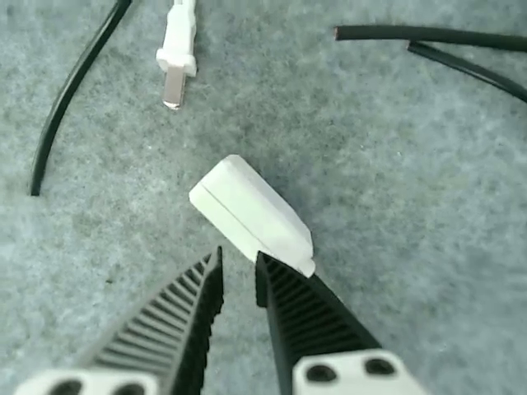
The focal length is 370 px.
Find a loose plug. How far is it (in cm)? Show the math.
Location: (175, 55)
Opposite edges: (155, 54), (193, 54)
Span in pixels = 193 - 155 = 38 px
Actual span ~ 1.2 cm
Depth = focal length * actual span / span in pixels = 370 * 1.2 / 38 = 11.7 cm
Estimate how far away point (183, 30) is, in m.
0.123
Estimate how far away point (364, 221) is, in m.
0.140
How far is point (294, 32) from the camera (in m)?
0.136
